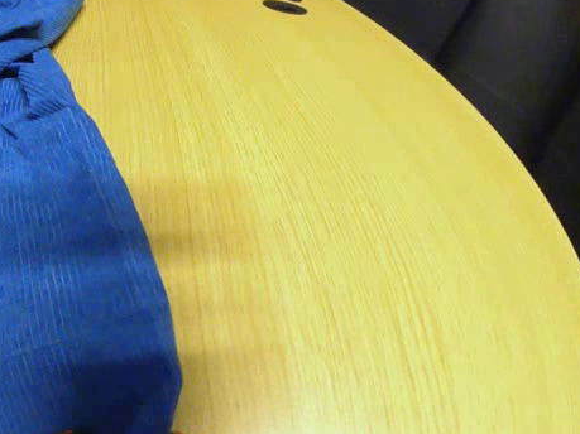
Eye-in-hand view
farther from lens, point x=148, y=423 or point x=402, y=396 = Point x=402, y=396.
camera range to point x=240, y=56 = 334 millimetres.
point x=44, y=226 camera depth = 155 millimetres.
